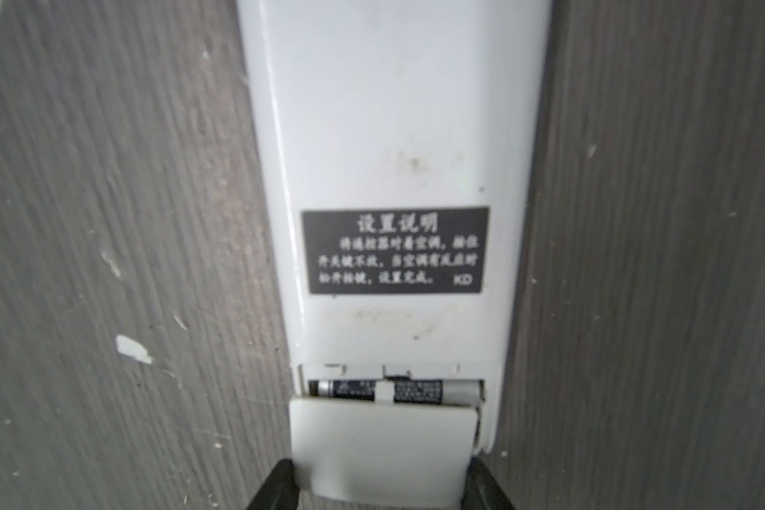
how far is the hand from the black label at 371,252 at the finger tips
6.3 centimeters
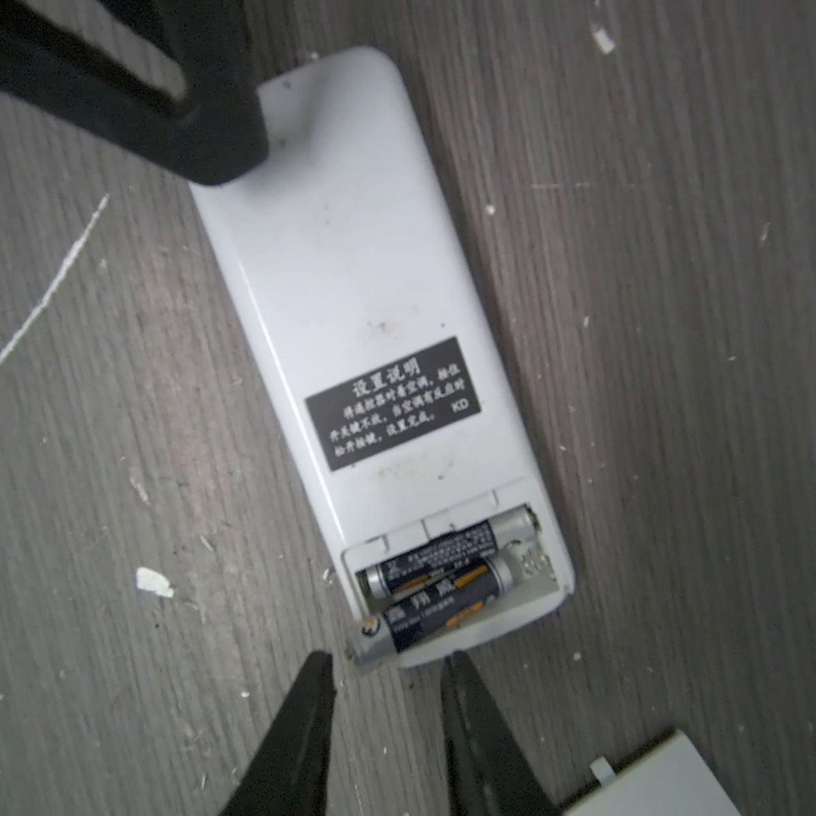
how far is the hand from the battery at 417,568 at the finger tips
2.3 centimeters
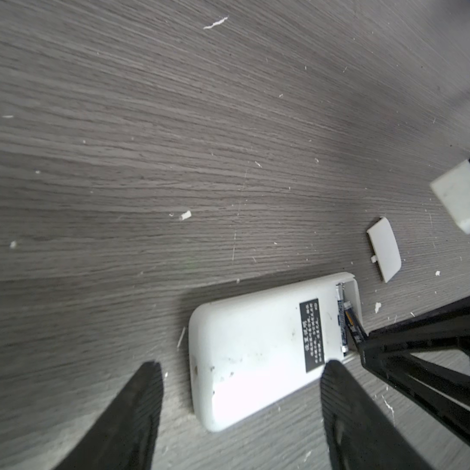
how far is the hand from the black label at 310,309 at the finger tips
9.0 centimeters
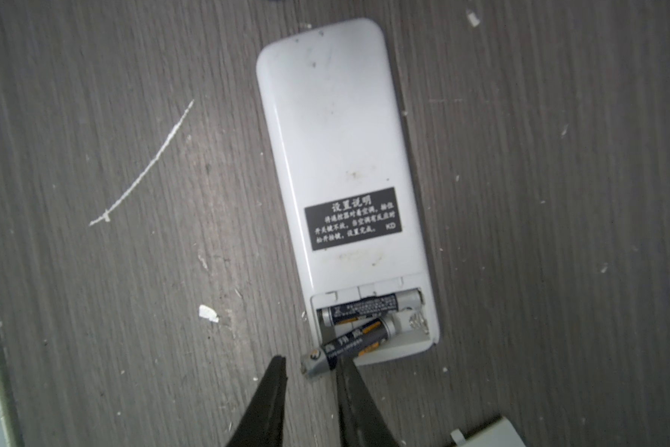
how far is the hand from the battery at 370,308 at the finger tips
3.3 centimeters
